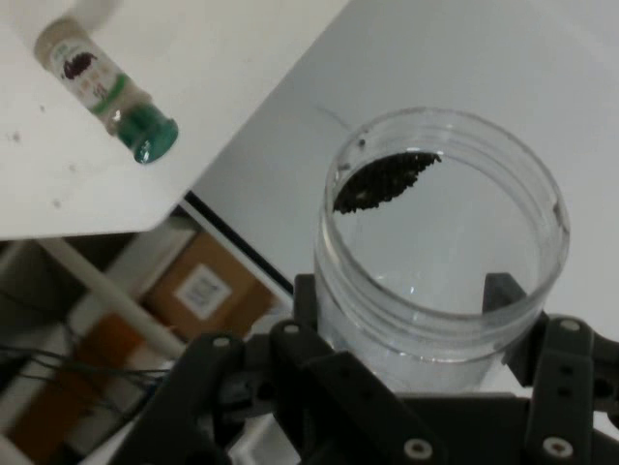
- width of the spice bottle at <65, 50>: 33 mm
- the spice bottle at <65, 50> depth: 389 mm
